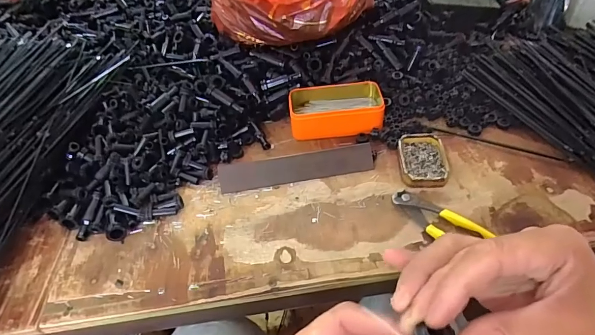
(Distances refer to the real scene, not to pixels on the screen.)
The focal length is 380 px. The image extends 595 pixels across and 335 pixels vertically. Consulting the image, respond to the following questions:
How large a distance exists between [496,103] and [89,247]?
61.5cm

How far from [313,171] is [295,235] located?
10.4 cm

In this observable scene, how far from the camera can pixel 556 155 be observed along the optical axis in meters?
0.508

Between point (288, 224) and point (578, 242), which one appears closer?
point (578, 242)

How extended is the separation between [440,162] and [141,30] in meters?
0.636

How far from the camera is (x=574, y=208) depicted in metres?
0.461

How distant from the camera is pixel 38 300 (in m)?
0.428

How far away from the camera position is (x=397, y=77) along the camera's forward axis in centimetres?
62.8

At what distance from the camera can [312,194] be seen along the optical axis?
1.688 feet

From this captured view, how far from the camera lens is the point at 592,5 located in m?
0.688

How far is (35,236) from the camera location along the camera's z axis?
49.1 centimetres

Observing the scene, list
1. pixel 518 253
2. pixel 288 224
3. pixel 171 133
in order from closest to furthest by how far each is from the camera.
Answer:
pixel 518 253 < pixel 288 224 < pixel 171 133

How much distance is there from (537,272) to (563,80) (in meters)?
0.485

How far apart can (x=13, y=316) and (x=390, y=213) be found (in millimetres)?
450

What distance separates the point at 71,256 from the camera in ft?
1.543

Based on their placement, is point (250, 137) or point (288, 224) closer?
point (288, 224)

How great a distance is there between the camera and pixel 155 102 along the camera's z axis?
56.8 centimetres

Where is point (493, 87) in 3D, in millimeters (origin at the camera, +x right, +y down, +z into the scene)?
(307, -125, 591)

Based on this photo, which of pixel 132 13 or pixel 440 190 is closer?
pixel 440 190

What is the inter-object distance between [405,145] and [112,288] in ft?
1.384

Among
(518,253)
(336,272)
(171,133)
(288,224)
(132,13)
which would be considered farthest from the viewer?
(132,13)

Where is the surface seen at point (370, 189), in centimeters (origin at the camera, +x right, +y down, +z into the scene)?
(10.0, 3.0, 51.5)

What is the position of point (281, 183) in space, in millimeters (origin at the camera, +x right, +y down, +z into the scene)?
(-22, 22, 533)
